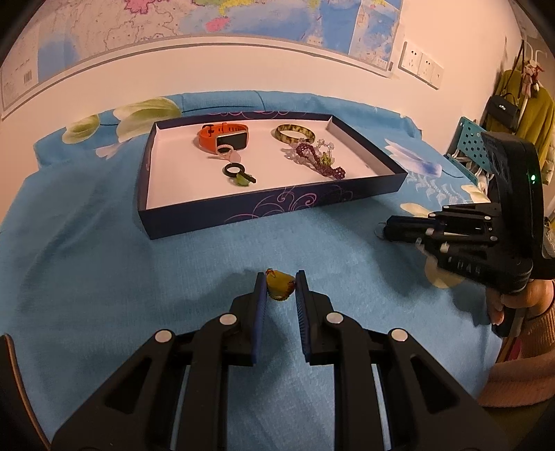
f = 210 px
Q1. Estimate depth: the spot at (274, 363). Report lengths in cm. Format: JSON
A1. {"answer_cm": 10.6}

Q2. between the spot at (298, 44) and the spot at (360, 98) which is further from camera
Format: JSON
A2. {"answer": "spot at (360, 98)"}

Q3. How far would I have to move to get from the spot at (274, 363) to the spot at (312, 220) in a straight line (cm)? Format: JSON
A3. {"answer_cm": 12.5}

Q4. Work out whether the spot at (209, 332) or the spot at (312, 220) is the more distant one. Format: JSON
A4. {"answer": "spot at (312, 220)"}

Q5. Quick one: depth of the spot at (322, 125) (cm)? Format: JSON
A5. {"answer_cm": 34.9}

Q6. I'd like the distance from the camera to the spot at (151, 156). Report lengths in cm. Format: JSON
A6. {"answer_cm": 20.7}

